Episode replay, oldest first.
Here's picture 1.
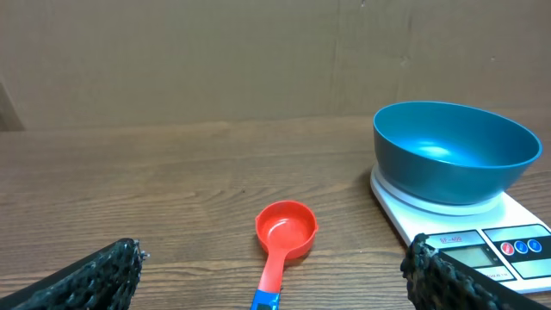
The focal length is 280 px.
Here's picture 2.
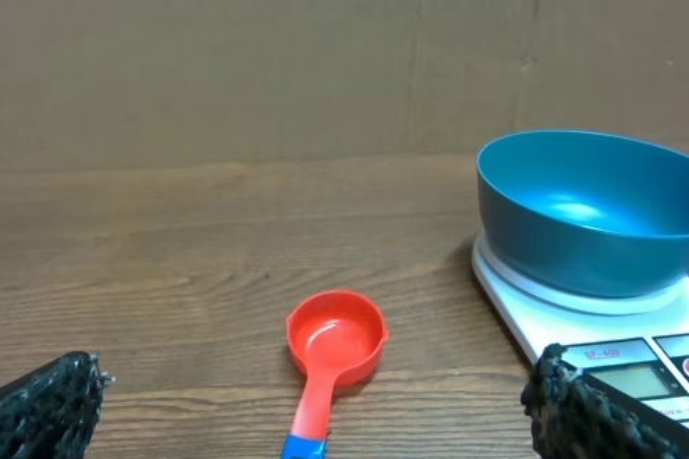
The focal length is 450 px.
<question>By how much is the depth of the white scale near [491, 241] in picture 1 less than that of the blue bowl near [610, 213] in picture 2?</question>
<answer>4.0 inches</answer>
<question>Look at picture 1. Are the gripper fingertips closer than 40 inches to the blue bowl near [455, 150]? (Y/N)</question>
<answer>Y</answer>
